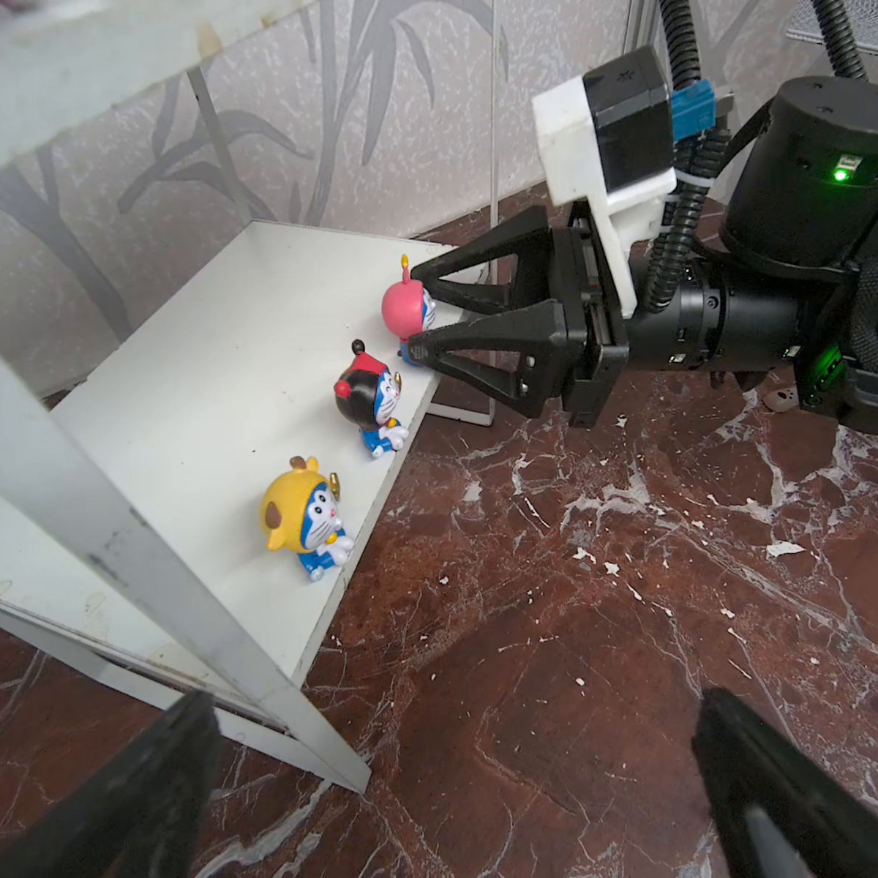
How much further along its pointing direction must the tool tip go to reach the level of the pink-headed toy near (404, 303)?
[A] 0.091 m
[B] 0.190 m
B
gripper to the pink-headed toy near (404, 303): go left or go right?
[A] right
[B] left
B
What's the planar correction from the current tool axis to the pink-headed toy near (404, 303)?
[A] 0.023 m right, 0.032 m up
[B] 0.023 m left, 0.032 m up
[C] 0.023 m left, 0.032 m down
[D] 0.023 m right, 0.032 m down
B
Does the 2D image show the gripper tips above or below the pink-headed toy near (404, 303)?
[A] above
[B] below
B
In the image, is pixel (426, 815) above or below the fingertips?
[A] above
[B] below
B
